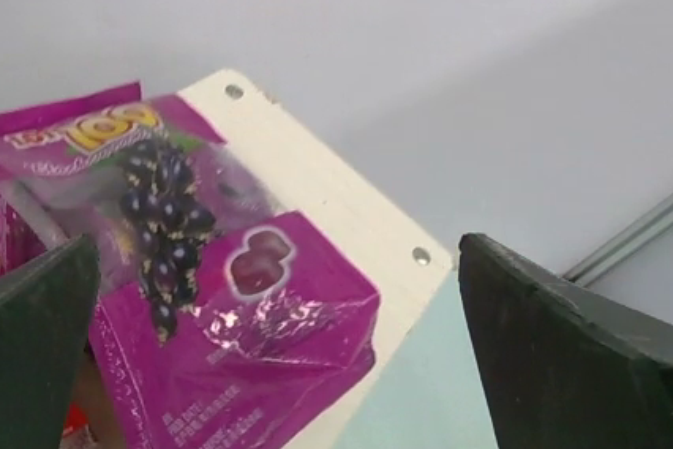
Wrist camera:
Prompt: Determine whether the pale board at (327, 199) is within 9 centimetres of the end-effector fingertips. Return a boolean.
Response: false

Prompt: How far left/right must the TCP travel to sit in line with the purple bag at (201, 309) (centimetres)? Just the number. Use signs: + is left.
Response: +2.9

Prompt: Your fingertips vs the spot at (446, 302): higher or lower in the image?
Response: higher

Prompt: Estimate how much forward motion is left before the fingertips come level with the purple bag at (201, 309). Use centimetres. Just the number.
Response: 2.6

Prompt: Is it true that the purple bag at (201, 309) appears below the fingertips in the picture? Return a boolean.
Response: true

